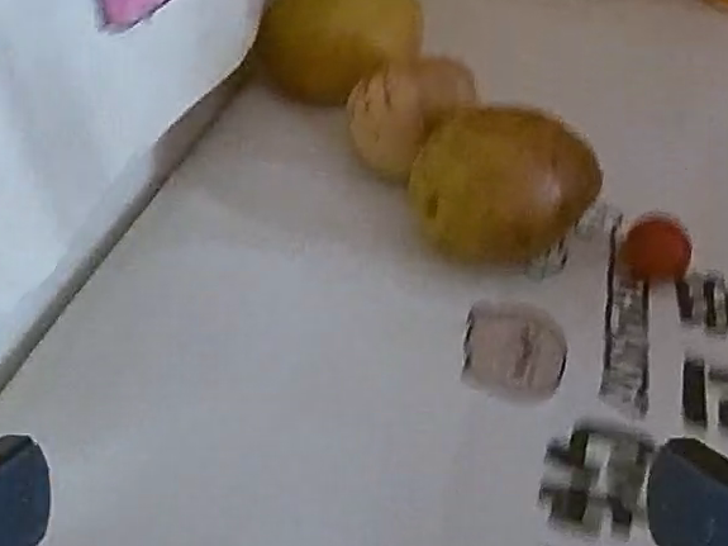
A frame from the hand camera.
<question>Please work out how wide the big brown-yellow fruit @ (499, 181) is.
a) 4 inches b) 2 inches c) 7 inches</question>
<answer>b) 2 inches</answer>
<question>From where this photo was taken, how far away is the big brown-yellow fruit @ (499, 181)?
a) 11 inches b) 8 inches c) 16 inches</question>
<answer>a) 11 inches</answer>
